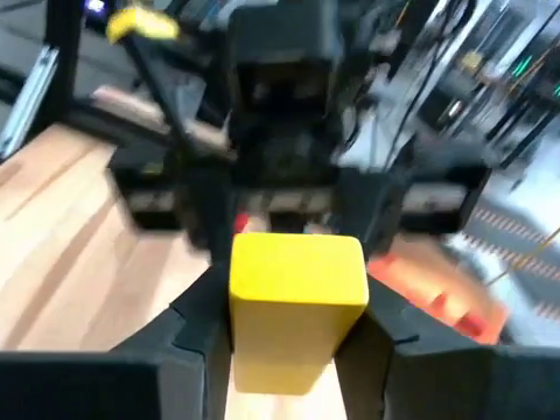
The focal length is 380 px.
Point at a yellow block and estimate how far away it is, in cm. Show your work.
Position in the image: (296, 284)
Edges: (231, 312), (358, 316)
Size in pixels = √((358 - 231)² + (316 - 312)²) = 127 px
Physical size ≈ 2.5 cm
Distance from the camera = focal length × physical size / size in pixels = 380 × 2.5 / 127 = 7.5 cm
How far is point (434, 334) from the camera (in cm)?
6.4
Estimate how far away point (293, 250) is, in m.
0.08
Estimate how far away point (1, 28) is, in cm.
273.9
